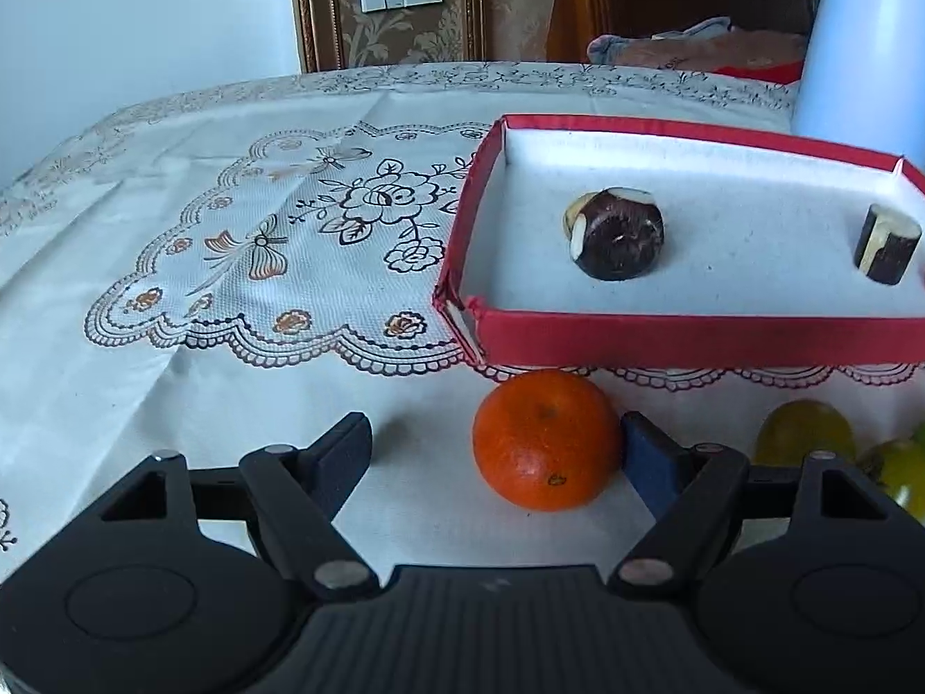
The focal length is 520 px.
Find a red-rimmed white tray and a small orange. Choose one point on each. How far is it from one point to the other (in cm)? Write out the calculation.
Red-rimmed white tray: at (756, 281), depth ≈ 23.4 cm
Small orange: at (548, 444), depth ≈ 12.9 cm
Gap in the image plane ≈ 12.4 cm
Depth gap = 23.4 - 12.9 = 10.5 cm
Straight-line distance = √(gap in the image plane² + depth gap²) = √(12.4² + 10.5²) = 16.2 cm
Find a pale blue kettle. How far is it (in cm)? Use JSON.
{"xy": [872, 81], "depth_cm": 32.8}
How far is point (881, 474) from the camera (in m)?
0.12
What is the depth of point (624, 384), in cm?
18.8
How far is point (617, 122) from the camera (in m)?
0.32
